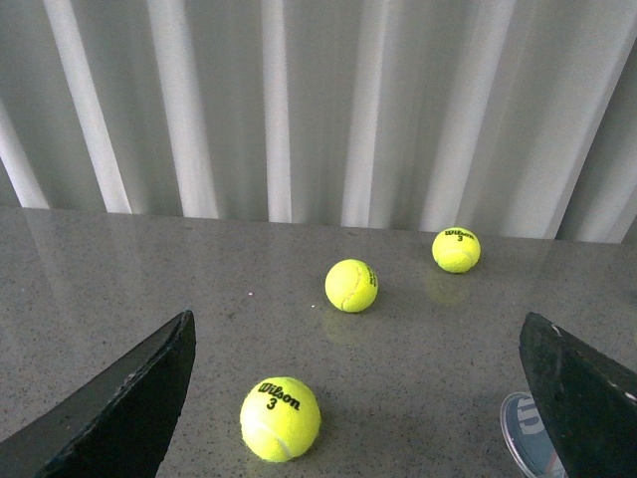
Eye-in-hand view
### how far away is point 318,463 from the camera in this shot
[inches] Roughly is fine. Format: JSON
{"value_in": 13}

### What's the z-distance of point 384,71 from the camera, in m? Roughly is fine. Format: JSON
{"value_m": 0.56}

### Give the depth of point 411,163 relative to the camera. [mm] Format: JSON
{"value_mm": 659}

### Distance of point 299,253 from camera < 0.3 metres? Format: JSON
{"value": false}

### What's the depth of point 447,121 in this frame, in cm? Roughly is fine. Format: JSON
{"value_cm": 61}

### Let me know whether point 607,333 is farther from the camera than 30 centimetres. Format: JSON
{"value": true}

